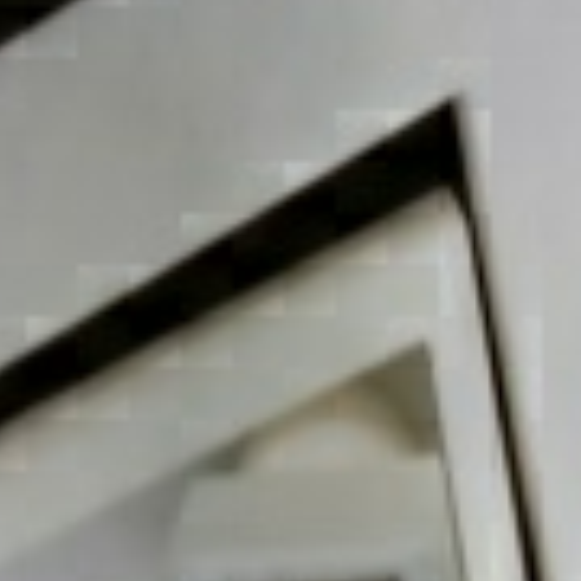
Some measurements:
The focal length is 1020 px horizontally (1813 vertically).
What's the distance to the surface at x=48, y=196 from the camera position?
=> Looks like 0.119 m.
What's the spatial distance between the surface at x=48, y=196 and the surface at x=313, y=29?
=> Roughly 0.033 m.
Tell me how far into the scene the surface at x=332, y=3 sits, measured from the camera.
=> Depth: 0.115 m.
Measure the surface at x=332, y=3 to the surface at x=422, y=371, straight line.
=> I'd say 0.026 m.
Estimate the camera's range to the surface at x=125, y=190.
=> 0.119 m.
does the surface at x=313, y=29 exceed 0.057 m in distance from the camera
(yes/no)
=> yes
